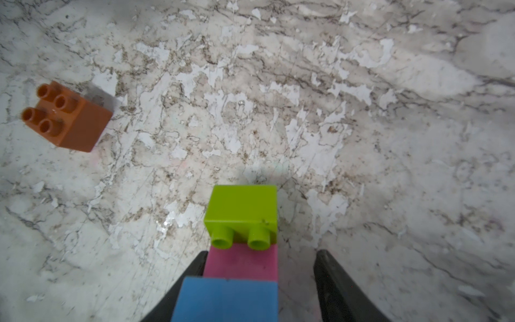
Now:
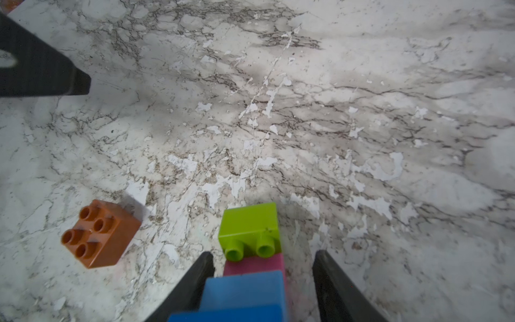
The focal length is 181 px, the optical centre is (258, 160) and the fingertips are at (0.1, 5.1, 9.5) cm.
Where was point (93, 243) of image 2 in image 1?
[58, 122]
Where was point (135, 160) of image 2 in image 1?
[98, 50]
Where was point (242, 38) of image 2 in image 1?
out of view
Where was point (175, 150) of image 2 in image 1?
[144, 38]
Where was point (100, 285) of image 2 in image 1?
[77, 170]
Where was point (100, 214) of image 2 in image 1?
[62, 93]
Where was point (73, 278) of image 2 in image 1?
[48, 165]
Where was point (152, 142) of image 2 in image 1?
[116, 29]
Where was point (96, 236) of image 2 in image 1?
[60, 116]
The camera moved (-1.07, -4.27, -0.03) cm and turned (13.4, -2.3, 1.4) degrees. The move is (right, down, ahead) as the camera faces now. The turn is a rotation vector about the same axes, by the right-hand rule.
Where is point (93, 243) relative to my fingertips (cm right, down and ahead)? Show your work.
Same point in image 1: (58, 122)
Lens distortion: small, but non-square pixels can throw off triangulation
Estimated depth ≈ 11.8 cm
Right of the camera ≈ -10.9 cm
Down from the camera ≈ 5.1 cm
Offset = (right, down, depth) - fingertips = (-10.9, 5.1, 11.8) - (0.1, 5.1, 9.5) = (-11.0, 0.0, 2.3) cm
Between the fingers? no
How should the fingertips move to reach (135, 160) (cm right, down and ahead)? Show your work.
Same point in image 1: (98, 50)
Lens distortion: small, but non-square pixels can throw off triangulation
Estimated depth ≈ 16.2 cm
Right of the camera = (x - centre x) · depth / focal length = (135 - 258) · 16.2 / 181 = -11.0 cm
Down from the camera = (y - centre y) · depth / focal length = (160 - 160) · 16.2 / 181 = 0.0 cm
Offset = (right, down, depth) - fingertips = (-11.0, 0.0, 16.2) - (0.1, 5.1, 9.5) = (-11.1, -5.1, 6.7) cm
Between the fingers? no
